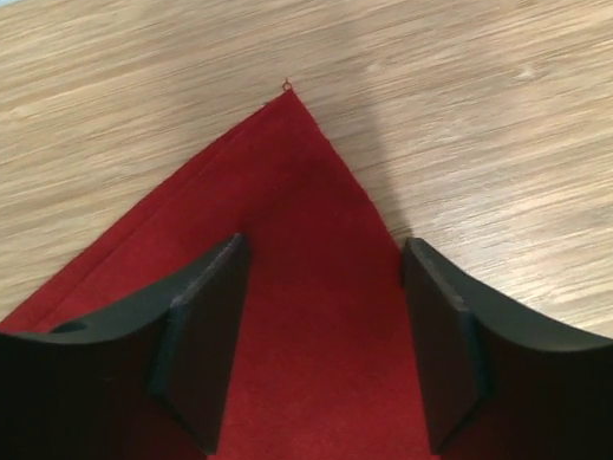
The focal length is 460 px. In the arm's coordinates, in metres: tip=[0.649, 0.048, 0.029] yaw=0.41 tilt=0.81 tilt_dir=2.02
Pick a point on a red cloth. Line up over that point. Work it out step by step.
Red cloth: at (325, 400)
Spot straight below the gripper: (323, 244)
Gap right in the image ≈ 0.001 m
Gap up in the image ≈ -0.053 m
Image right, in the arm's axes = (cos(yaw), sin(yaw)) = (cos(0.41), sin(0.41)) = (0.917, 0.399)
Image up, in the arm's axes = (-sin(yaw), cos(yaw)) = (-0.399, 0.917)
Move = gap right * image right + gap up * image up = 0.001 * (0.917, 0.399) + (-0.053) * (-0.399, 0.917) = (0.022, -0.048) m
New position = tip + move = (0.649, 0.048) + (0.022, -0.048) = (0.671, 0.000) m
Distance to move = sqrt(0.022^2 + (-0.048)^2) = 0.053 m
Already lined up (within 0.02 m)? 0.053 >= 0.02, so no
